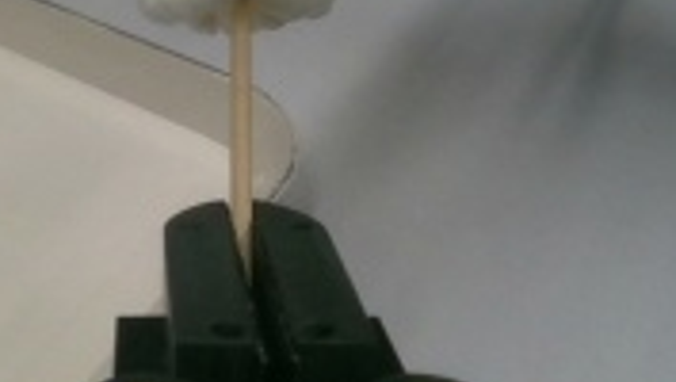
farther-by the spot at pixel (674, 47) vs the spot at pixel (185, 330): 231mm.
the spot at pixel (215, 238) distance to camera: 103mm.
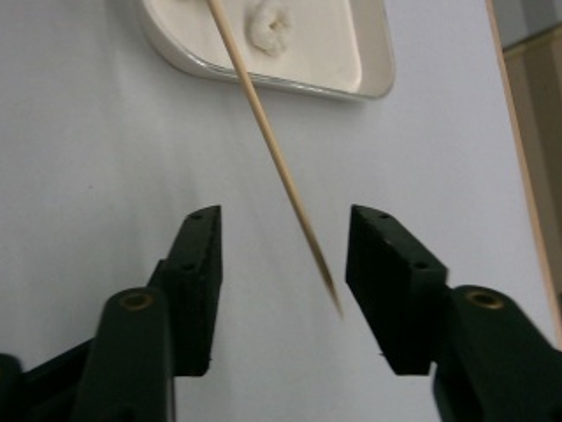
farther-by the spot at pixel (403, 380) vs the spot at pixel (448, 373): 142mm.
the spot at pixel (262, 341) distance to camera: 153mm.
